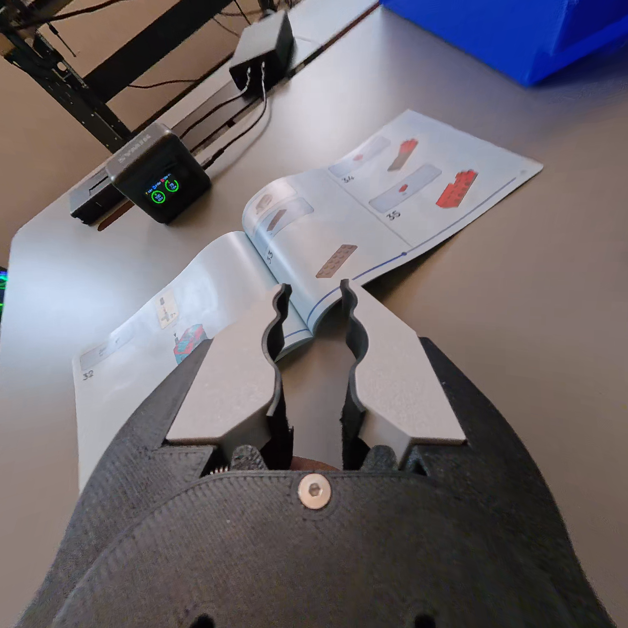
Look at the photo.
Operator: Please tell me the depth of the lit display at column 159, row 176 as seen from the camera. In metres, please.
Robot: 0.256 m
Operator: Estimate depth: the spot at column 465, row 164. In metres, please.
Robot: 0.191 m
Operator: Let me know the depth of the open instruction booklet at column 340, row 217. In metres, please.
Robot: 0.190 m
